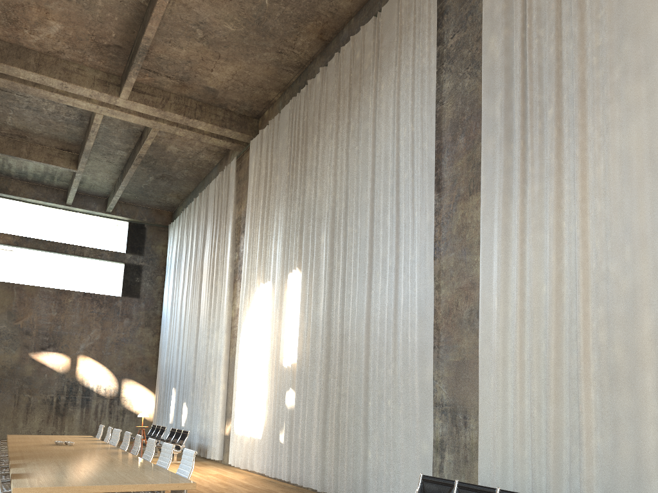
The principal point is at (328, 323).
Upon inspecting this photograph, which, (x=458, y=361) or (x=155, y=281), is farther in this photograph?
(x=155, y=281)

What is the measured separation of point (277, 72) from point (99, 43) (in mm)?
3988

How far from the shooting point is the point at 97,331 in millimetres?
21777

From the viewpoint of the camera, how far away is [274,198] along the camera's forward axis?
13487mm

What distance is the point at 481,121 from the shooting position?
7.73 meters

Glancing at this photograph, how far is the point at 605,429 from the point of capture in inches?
216

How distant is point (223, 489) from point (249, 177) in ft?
27.8

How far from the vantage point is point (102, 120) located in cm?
1597

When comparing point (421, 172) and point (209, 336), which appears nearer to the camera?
point (421, 172)

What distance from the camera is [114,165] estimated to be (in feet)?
62.3

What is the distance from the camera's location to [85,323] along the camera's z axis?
70.9 ft

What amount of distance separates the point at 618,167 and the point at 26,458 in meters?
7.69

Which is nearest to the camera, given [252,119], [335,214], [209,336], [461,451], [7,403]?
[461,451]

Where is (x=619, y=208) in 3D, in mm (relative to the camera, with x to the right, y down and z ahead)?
(2886, -1137, 5605)

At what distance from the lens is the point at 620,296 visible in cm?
549

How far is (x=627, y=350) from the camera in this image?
5.36 meters

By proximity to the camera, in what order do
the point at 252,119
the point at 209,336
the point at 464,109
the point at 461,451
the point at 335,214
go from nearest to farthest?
1. the point at 461,451
2. the point at 464,109
3. the point at 335,214
4. the point at 252,119
5. the point at 209,336

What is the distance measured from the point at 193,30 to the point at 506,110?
25.9ft

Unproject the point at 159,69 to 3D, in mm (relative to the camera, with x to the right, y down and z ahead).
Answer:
(-4040, -6024, 13424)

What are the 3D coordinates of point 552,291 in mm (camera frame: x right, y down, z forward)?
(2421, -344, 6124)

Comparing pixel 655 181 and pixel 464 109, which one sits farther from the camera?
pixel 464 109

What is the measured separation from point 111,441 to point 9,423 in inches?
480

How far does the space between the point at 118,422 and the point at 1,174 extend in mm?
9966
